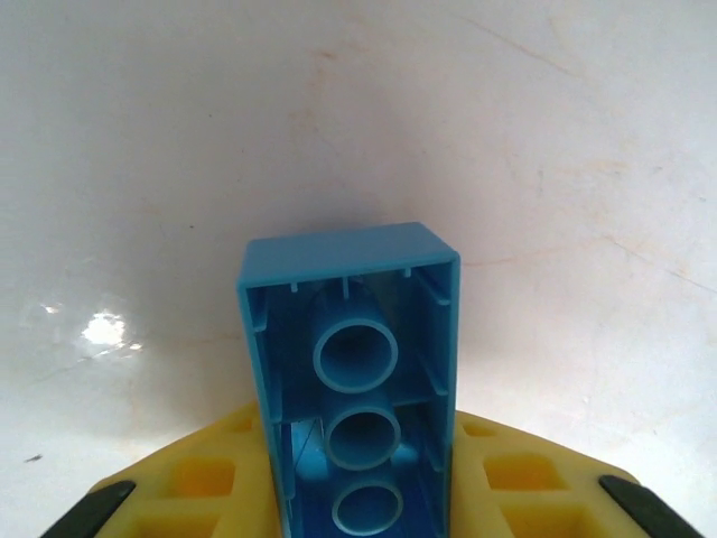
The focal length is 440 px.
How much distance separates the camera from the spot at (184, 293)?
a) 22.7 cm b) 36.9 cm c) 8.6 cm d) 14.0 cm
c
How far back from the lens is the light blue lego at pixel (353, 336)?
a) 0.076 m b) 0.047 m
a
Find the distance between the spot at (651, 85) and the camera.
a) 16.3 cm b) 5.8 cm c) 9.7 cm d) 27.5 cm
c
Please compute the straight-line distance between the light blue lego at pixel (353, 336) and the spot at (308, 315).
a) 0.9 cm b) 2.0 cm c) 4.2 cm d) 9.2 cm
a
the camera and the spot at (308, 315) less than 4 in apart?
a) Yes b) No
a
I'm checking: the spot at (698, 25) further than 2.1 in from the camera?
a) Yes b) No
a
